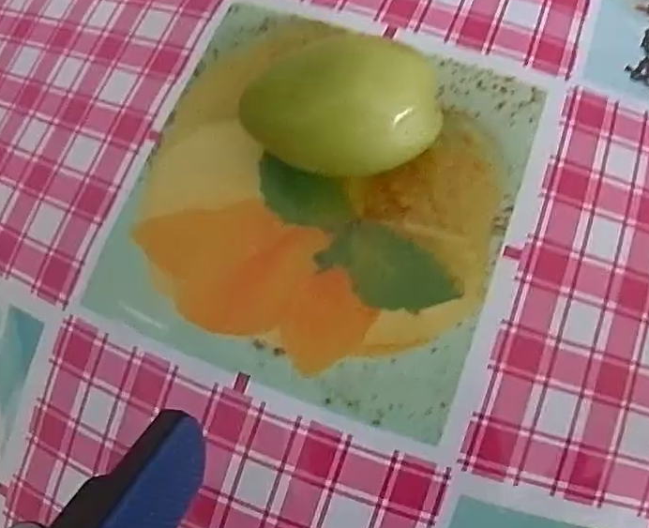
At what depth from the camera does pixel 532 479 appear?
13.6cm

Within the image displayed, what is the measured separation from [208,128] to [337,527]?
0.12 meters

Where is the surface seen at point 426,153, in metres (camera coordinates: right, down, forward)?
(0.029, -0.032, 0.164)

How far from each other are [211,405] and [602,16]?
17.8 centimetres

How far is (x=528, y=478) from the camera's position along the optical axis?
0.14 meters

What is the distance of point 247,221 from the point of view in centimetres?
16.5

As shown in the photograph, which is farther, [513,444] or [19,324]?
[19,324]

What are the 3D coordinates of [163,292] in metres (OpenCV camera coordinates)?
(-0.047, 0.008, 0.163)

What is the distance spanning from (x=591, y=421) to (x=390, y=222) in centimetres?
7.8

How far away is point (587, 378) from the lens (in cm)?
14.2

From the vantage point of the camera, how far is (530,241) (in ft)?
0.50

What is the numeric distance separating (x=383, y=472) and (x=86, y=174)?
0.423 ft

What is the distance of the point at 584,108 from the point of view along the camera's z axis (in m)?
0.16

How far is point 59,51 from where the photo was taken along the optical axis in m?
0.19

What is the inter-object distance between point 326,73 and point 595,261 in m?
0.09

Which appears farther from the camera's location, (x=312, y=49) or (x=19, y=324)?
(x=19, y=324)

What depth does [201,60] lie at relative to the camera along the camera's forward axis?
0.598 ft

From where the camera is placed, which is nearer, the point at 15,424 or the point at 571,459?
the point at 571,459

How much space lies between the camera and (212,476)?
148 millimetres

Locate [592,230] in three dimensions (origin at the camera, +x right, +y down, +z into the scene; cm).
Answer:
(7.6, -0.9, 15.2)

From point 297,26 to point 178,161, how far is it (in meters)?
0.06
